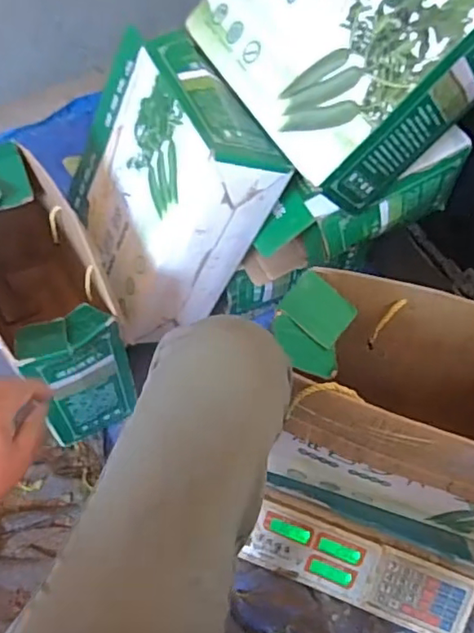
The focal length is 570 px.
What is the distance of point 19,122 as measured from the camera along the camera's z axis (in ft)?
4.07

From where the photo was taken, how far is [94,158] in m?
0.95

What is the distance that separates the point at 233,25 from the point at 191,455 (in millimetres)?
614

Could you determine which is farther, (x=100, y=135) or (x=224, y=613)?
(x=100, y=135)

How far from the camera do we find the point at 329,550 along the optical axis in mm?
731

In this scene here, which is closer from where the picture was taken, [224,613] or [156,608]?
[156,608]

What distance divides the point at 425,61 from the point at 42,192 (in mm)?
543

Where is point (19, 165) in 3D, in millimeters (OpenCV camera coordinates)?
(-311, -208, 831)

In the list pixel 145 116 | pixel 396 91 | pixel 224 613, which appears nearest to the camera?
pixel 224 613

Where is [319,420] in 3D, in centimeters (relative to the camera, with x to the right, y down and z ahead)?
(8.4, 11.0, 57.6)

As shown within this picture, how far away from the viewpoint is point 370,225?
84.6 cm

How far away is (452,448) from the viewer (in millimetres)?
522

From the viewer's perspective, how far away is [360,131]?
669 millimetres

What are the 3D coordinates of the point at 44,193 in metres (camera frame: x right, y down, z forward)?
(-0.287, -0.175, 0.861)

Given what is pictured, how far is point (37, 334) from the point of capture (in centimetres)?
71.0

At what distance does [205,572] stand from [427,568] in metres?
0.44

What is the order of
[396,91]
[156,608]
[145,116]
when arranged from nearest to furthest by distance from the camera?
[156,608], [396,91], [145,116]

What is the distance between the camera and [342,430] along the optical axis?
22.38 inches

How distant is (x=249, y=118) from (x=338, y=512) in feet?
1.72

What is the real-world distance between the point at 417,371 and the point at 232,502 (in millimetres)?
393

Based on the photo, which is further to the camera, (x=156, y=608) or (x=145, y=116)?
(x=145, y=116)

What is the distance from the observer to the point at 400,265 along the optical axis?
3.463 ft

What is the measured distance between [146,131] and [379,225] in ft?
1.17
